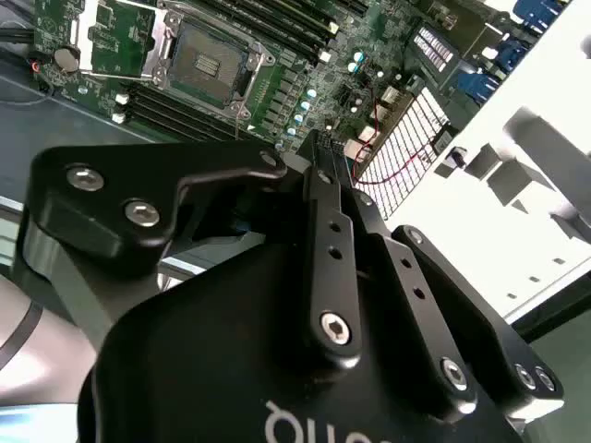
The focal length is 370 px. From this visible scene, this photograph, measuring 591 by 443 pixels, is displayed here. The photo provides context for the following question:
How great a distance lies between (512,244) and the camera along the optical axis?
17.90 inches

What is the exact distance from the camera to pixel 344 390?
0.068 meters

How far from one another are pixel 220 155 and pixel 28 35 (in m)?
0.339

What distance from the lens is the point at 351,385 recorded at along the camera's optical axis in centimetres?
7.0

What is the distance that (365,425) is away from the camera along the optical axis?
64 mm

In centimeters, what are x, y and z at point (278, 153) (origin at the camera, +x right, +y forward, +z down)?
(-0.5, 12.3, -2.2)

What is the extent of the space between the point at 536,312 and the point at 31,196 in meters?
2.138

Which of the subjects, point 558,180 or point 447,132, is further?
point 558,180

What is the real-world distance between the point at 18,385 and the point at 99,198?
42.6cm

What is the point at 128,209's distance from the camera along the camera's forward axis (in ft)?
0.240

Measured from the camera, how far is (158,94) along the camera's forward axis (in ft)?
1.105

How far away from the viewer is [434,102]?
0.260 metres

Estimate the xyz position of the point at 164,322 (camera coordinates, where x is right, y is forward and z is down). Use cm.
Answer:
(-2.2, 6.2, 1.7)

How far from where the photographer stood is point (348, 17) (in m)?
0.290

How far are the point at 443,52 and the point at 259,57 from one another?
0.151 metres

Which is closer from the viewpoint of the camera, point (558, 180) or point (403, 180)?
point (403, 180)

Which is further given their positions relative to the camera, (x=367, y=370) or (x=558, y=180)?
(x=558, y=180)

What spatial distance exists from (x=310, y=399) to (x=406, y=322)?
31 millimetres

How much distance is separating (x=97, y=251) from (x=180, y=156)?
0.115 feet

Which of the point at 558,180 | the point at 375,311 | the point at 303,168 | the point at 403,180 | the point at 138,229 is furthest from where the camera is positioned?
the point at 558,180

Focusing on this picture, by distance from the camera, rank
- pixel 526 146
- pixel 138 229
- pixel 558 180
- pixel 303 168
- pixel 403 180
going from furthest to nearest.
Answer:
1. pixel 526 146
2. pixel 558 180
3. pixel 403 180
4. pixel 303 168
5. pixel 138 229

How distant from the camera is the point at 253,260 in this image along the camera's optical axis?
8.6 cm

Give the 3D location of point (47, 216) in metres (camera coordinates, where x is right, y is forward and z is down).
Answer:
(-0.048, 0.070, -0.001)
